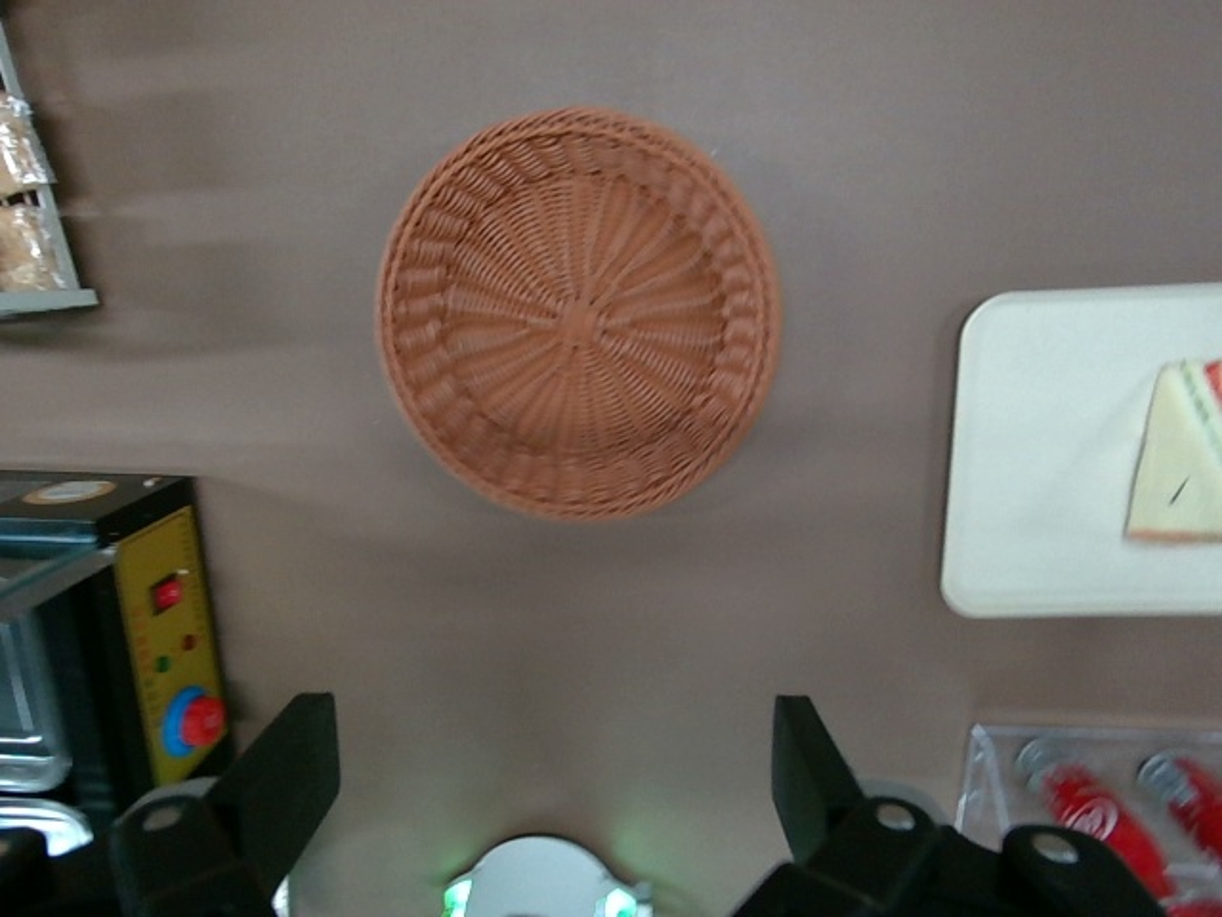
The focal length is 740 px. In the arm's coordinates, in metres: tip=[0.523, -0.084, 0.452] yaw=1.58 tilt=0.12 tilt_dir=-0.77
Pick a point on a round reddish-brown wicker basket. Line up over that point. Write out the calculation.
Round reddish-brown wicker basket: at (579, 300)
Where the gripper would land: (642, 397)
Error right in the image ≈ -0.047 m
Error up in the image ≈ 0.075 m
Image right, in the arm's axes = (cos(yaw), sin(yaw)) = (cos(1.58), sin(1.58)) = (-0.009, 1.000)
Image up, in the arm's axes = (-sin(yaw), cos(yaw)) = (-1.000, -0.009)
Move = error right × image right + error up × image up = -0.047 × (-0.009, 1.000) + 0.075 × (-1.000, -0.009) = (-0.075, -0.048) m
New position = tip + move = (0.523, -0.084) + (-0.075, -0.048) = (0.448, -0.132) m
Length of the move = √((-0.075)² + (-0.048)²) = 0.089 m
Lined up before the move (within 0.02 m)? 0.089 ≥ 0.02, so no
